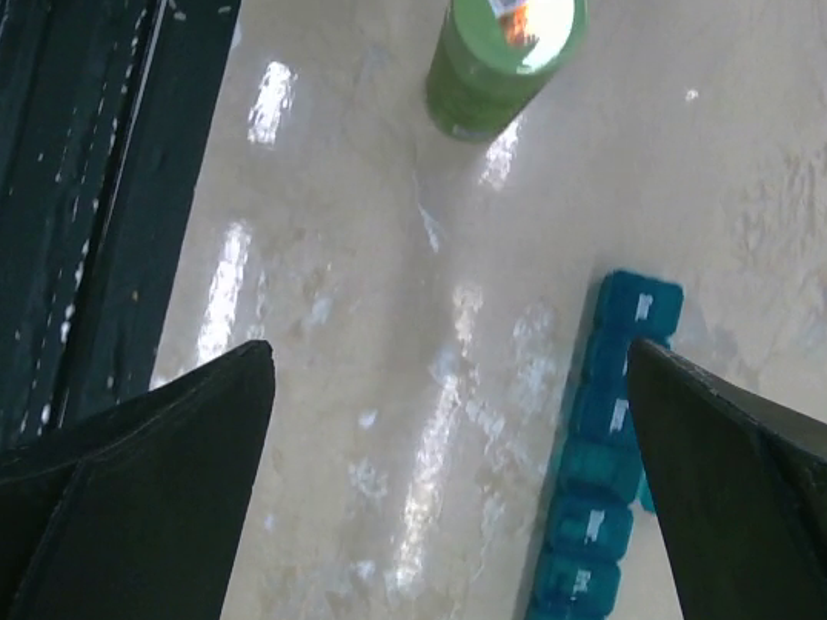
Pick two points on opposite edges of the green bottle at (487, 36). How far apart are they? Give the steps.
True size ≈ 4.6 cm
Edge pixels: (443, 23), (567, 61)
Size in pixels = √((567 − 443)² + (61 − 23)²) = 130 px
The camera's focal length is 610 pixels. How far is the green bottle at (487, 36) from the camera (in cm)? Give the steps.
Depth = focal length × true size / size in pixels = 610 × 4.6 / 130 = 21.6 cm
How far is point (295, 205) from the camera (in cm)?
30.3
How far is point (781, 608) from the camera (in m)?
0.080
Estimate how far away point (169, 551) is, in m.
0.094
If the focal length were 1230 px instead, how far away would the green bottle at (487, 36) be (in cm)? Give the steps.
Depth = focal length × true size / size in pixels = 1230 × 4.6 / 130 = 43.5 cm
